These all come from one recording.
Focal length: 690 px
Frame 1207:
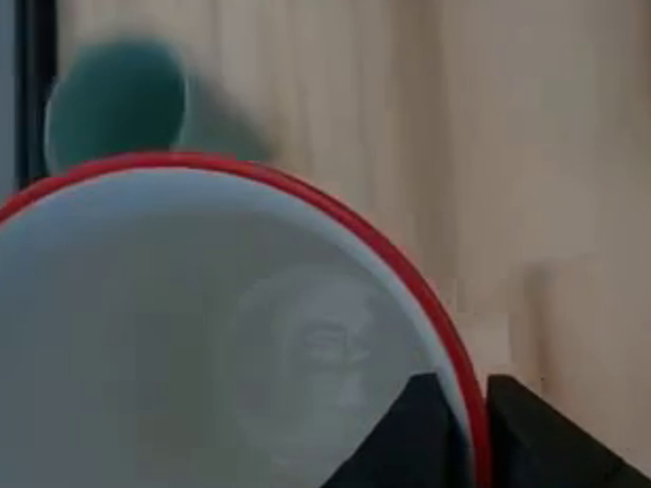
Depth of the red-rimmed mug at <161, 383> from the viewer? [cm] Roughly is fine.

13 centimetres

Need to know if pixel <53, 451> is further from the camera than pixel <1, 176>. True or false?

False

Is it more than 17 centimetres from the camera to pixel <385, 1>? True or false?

True

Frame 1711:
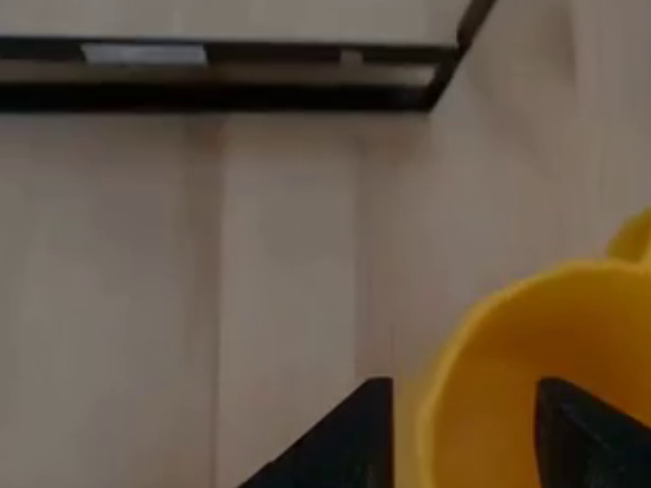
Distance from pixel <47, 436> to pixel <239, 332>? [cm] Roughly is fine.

7 centimetres

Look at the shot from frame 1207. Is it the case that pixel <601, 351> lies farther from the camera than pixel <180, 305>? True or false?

True

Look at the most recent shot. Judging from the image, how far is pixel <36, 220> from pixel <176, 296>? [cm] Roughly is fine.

5 centimetres

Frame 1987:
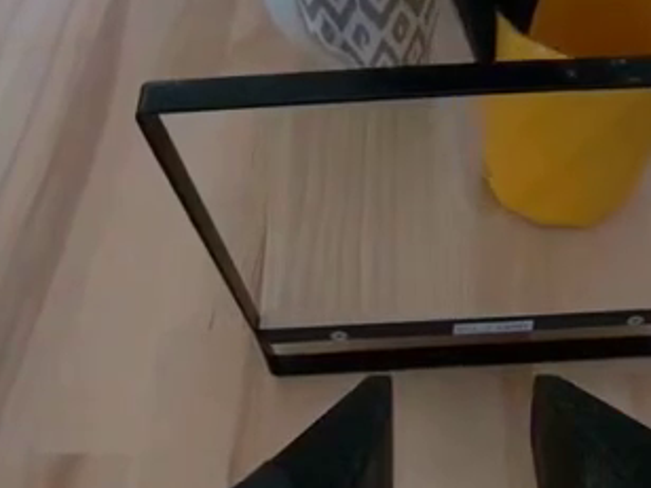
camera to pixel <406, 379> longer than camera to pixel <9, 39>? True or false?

False

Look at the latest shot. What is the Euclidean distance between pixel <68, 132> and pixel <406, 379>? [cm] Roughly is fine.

27 centimetres

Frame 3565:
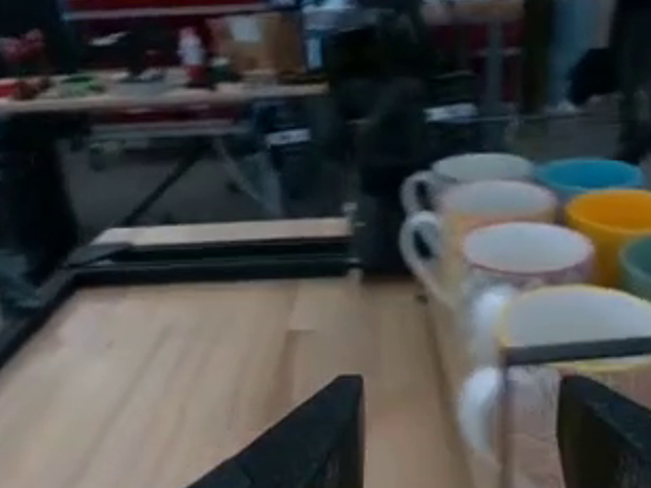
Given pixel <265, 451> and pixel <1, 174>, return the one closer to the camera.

Pixel <265, 451>

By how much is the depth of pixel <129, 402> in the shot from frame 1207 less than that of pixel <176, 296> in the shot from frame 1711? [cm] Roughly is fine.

11 centimetres

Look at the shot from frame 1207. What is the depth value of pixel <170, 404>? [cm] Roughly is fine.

13 centimetres

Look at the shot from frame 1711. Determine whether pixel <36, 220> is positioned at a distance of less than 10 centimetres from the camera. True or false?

False

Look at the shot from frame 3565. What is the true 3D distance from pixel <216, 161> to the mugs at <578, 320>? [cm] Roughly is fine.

405 centimetres

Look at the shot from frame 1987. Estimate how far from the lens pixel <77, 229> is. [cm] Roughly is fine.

40 centimetres

